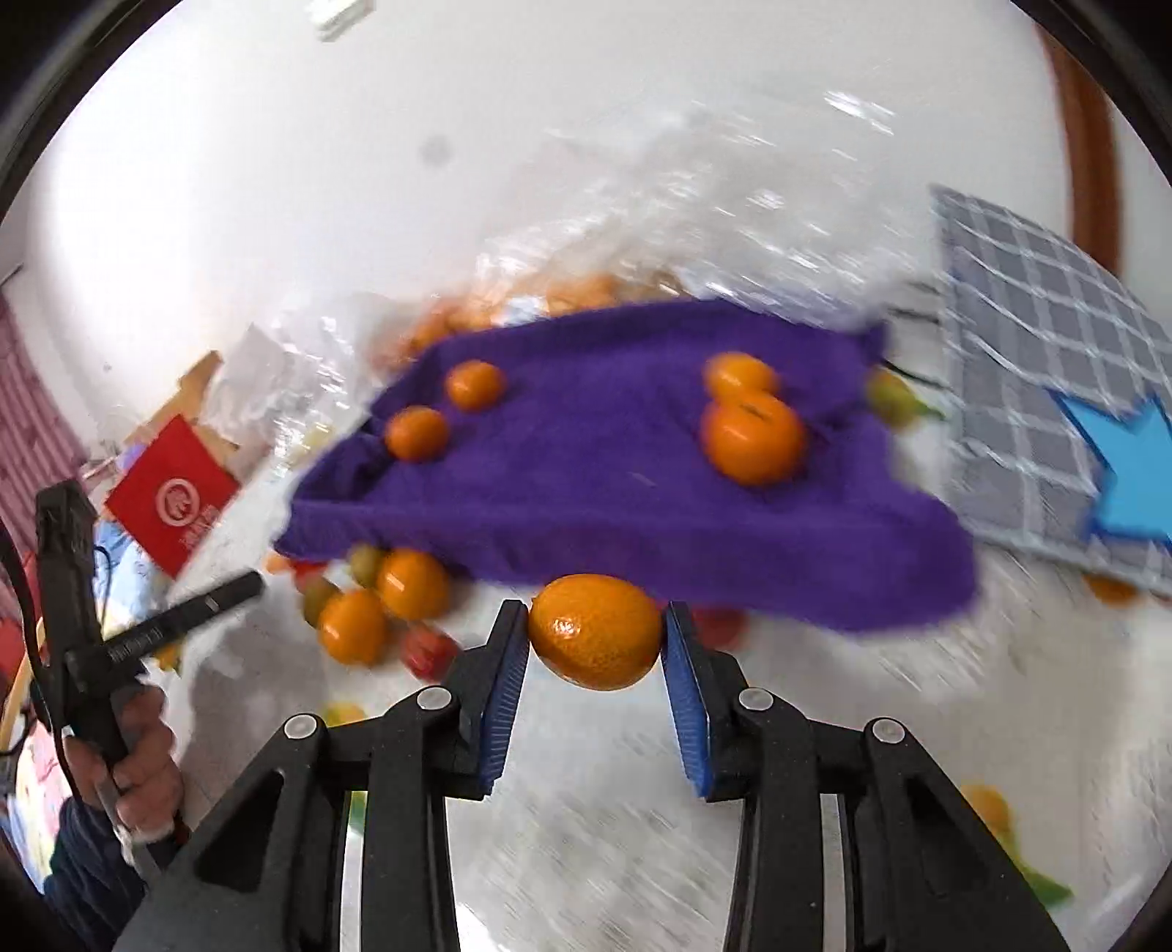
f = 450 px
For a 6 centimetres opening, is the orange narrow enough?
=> yes
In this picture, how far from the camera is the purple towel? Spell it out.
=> twenty-three centimetres
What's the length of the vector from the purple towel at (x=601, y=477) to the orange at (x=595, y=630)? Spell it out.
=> thirteen centimetres
